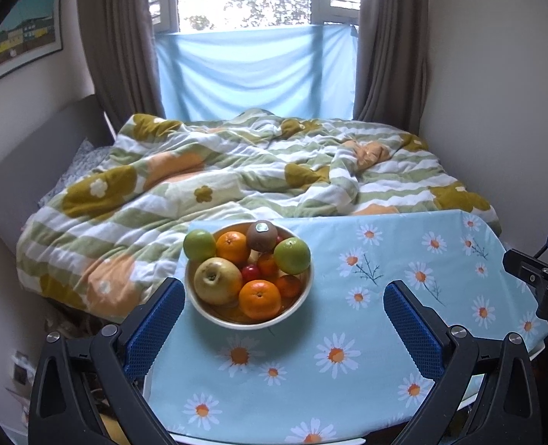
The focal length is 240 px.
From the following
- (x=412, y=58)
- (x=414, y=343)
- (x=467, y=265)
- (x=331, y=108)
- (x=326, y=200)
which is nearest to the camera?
(x=414, y=343)

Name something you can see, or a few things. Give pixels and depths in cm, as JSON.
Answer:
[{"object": "white bowl", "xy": [225, 320], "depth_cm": 31.3}, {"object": "kiwi", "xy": [262, 236], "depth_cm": 36.4}, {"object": "small red fruit", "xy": [251, 273], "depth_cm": 35.0}, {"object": "yellow apple", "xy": [218, 280], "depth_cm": 30.9}]

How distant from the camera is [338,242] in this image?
1.404 ft

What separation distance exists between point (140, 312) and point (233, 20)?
1618 millimetres

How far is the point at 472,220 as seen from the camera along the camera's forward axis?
1.420 feet

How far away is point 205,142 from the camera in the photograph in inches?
35.52

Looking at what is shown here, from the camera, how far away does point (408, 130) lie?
4.315 feet

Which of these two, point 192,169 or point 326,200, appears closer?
point 326,200

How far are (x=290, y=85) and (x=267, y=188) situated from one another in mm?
938

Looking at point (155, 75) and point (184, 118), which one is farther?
point (184, 118)

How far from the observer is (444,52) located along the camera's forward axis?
2.571ft

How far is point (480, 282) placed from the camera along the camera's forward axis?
1.055 feet

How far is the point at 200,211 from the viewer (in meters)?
0.78

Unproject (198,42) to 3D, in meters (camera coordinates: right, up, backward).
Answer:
(-0.494, 1.120, -1.112)

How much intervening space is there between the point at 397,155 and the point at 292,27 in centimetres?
100.6

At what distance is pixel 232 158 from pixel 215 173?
0.15 metres

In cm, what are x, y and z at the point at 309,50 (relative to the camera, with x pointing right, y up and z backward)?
(21.0, 108.0, -119.0)

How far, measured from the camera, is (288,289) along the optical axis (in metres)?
0.33
